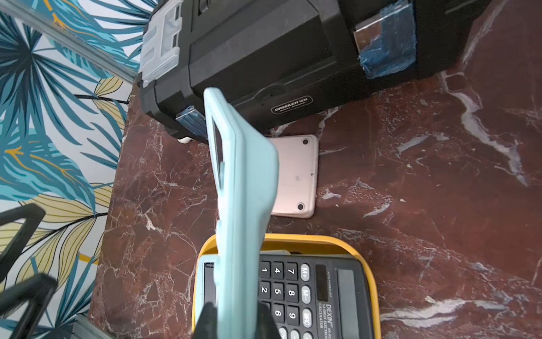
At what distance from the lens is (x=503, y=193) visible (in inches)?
10.72

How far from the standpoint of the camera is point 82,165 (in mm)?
654

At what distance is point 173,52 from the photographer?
0.314m

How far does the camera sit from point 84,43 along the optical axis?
66.9 cm

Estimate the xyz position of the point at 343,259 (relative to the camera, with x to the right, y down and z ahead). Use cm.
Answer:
(7.3, 8.8, 25.9)

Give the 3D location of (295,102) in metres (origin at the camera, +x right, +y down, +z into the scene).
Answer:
(0.031, -0.088, 0.350)

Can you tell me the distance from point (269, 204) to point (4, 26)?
2.882 ft

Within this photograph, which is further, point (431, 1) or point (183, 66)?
point (183, 66)

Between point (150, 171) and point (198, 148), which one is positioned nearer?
point (198, 148)

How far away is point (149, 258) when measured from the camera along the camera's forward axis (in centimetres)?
51.4

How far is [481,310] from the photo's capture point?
256mm

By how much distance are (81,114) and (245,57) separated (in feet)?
2.247

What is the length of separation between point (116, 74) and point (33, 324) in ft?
2.771

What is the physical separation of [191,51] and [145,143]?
43.3cm

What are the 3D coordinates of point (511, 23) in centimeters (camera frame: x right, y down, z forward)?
(26.1, -14.9, 30.9)

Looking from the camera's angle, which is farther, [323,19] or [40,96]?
[40,96]

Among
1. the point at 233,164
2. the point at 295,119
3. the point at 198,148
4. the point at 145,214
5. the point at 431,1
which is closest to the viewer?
the point at 233,164

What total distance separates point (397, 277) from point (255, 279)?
269mm

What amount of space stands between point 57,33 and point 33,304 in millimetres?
800

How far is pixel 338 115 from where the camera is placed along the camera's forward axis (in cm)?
37.9

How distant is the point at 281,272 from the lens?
0.284m

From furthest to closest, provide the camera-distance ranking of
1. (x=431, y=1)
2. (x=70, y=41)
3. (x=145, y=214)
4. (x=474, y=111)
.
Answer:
(x=70, y=41)
(x=145, y=214)
(x=474, y=111)
(x=431, y=1)

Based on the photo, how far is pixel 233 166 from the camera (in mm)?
100
